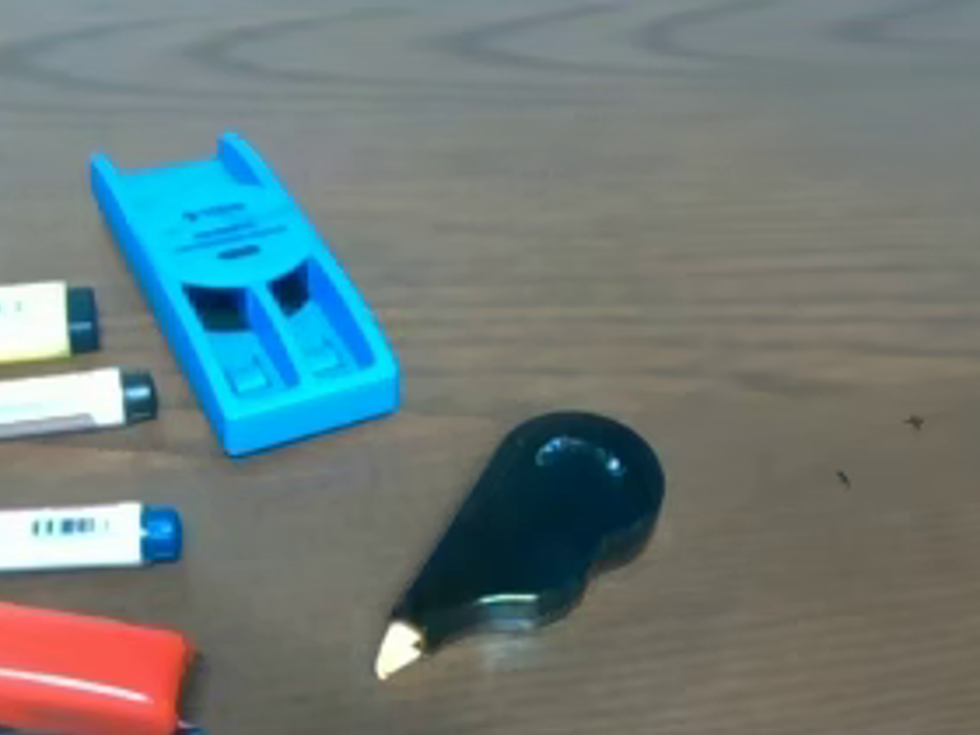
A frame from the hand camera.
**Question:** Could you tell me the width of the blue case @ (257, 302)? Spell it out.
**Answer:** Fifty-four millimetres

